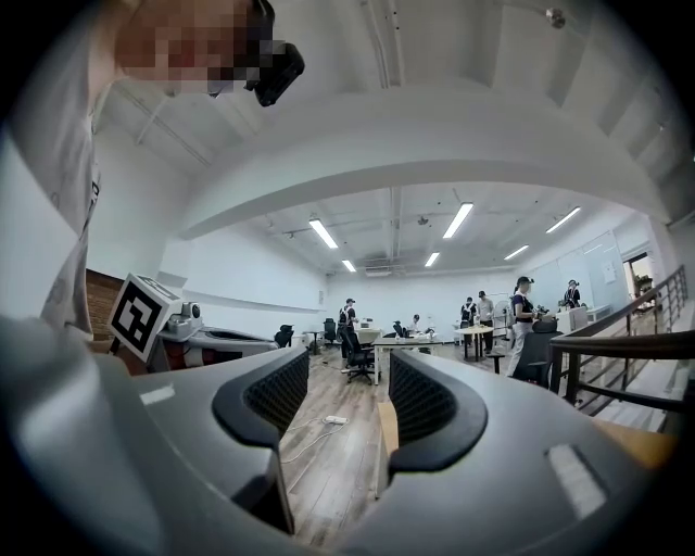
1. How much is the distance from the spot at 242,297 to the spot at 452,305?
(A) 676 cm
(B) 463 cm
(A) 676 cm
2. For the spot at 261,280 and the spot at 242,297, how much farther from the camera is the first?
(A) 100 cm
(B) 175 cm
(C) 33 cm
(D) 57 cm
(D) 57 cm
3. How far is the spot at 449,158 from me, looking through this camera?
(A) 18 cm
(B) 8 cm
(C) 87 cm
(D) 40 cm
(C) 87 cm
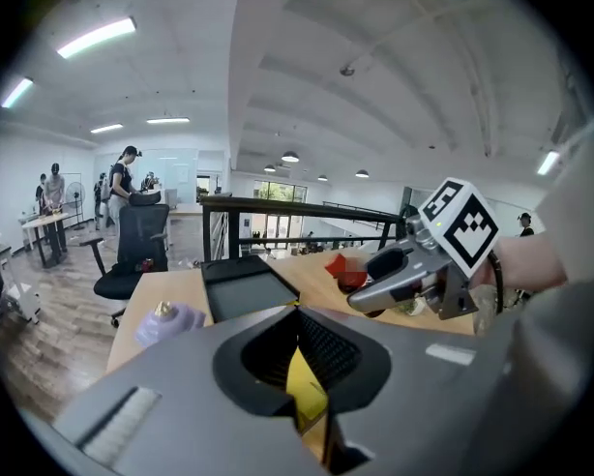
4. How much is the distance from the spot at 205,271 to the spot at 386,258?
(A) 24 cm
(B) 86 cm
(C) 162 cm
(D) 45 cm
(D) 45 cm
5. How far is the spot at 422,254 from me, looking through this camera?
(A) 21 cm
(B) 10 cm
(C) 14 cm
(C) 14 cm
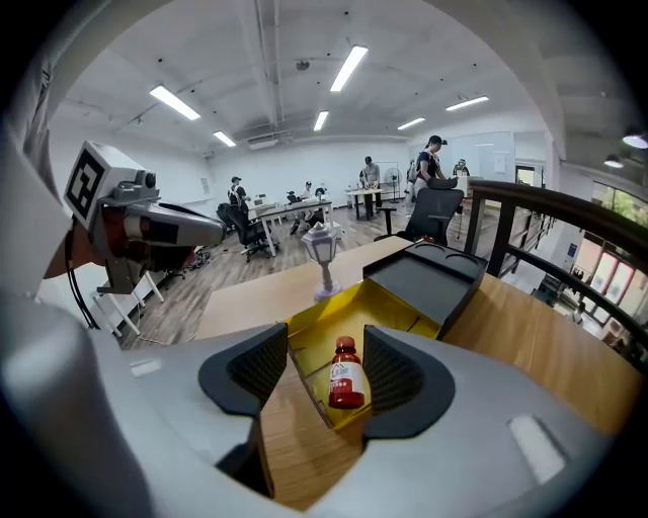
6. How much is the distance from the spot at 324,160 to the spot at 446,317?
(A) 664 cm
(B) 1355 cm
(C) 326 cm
(A) 664 cm
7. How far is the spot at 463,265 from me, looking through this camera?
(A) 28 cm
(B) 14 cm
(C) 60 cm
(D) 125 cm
(A) 28 cm
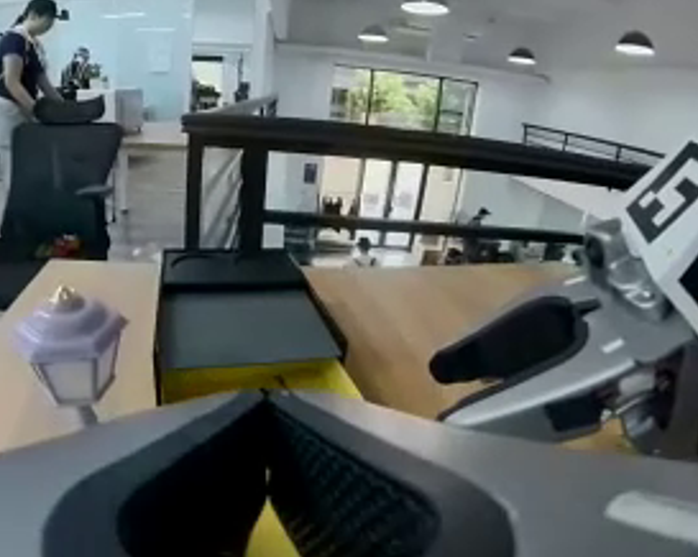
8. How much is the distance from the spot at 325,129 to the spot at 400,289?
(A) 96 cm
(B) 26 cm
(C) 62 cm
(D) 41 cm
(D) 41 cm
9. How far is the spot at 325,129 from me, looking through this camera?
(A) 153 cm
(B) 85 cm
(B) 85 cm
